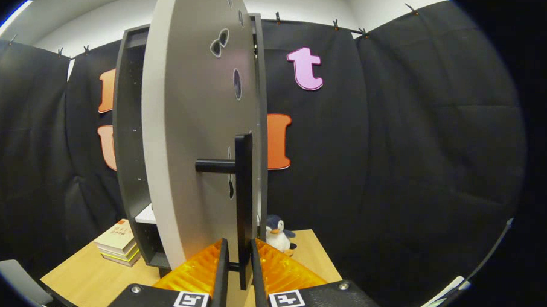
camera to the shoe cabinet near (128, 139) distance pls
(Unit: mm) 423
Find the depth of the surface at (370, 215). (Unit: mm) 1062
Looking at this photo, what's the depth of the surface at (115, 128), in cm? 36.5
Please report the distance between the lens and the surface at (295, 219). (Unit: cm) 104.2
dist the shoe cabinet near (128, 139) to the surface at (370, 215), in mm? 1270
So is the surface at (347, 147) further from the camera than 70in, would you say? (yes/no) No.
